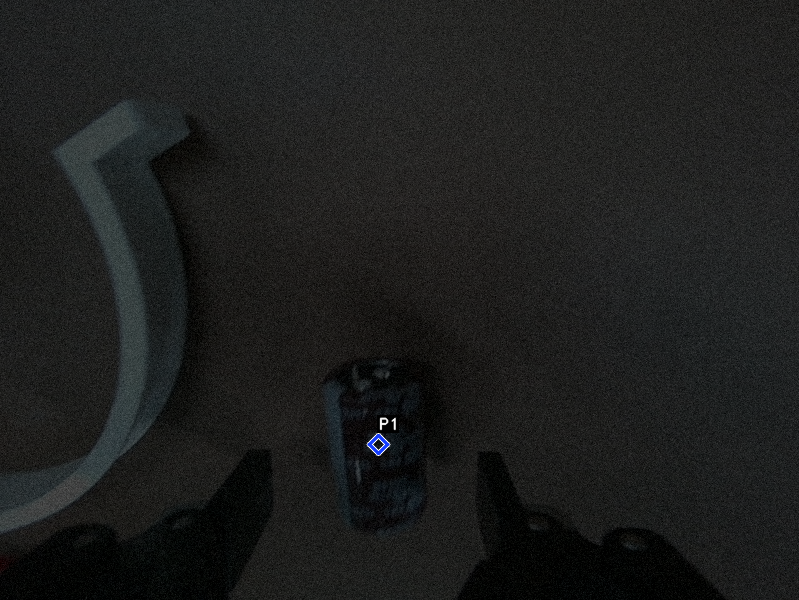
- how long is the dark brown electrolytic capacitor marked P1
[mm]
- 53 mm.
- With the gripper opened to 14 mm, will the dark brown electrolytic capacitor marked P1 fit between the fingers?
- No.
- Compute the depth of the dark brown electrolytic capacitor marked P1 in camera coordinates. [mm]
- 135 mm.
